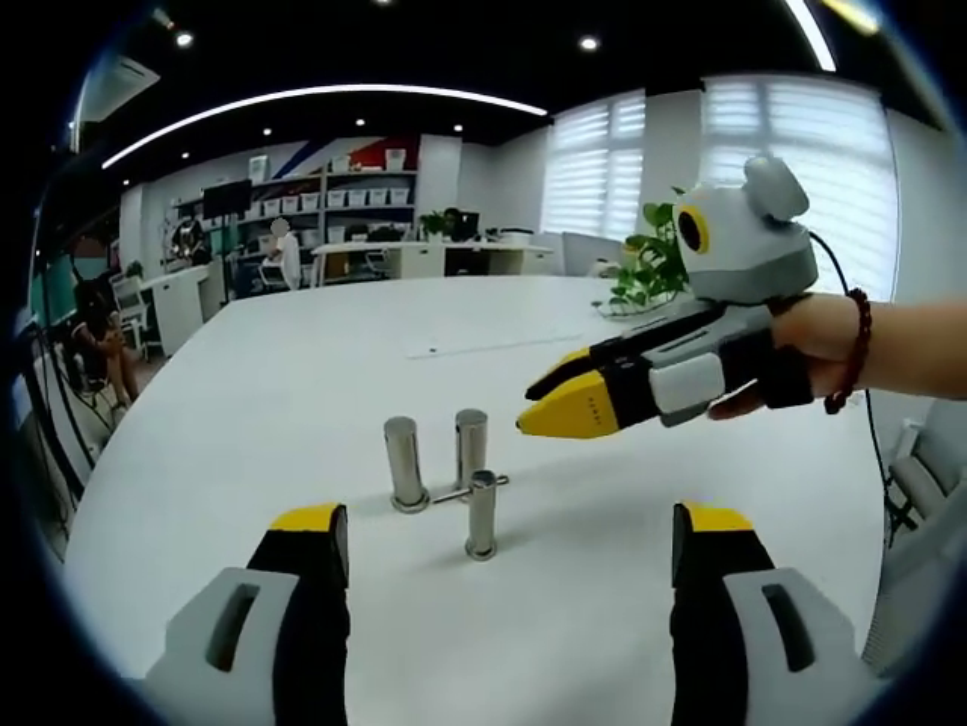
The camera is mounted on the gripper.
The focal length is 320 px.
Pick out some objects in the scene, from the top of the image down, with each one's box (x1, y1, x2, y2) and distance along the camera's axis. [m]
- white window blind: [541, 91, 645, 240]; 3.158 m
- white storage bin: [385, 148, 406, 171]; 4.216 m
- white storage bin: [390, 188, 409, 206]; 4.492 m
- white storage bin: [326, 189, 346, 207]; 4.006 m
- white storage bin: [348, 189, 367, 207]; 4.153 m
- white storage bin: [301, 192, 320, 212]; 3.845 m
- green potted plant: [606, 203, 687, 316]; 0.711 m
- green potted plant: [419, 212, 446, 242]; 3.165 m
- white desk: [311, 242, 555, 286]; 2.709 m
- silver metal cylinder: [453, 408, 488, 490]; 0.187 m
- silver metal cylinder: [384, 416, 429, 514]; 0.192 m
- silver metal cylinder: [465, 470, 497, 561]; 0.162 m

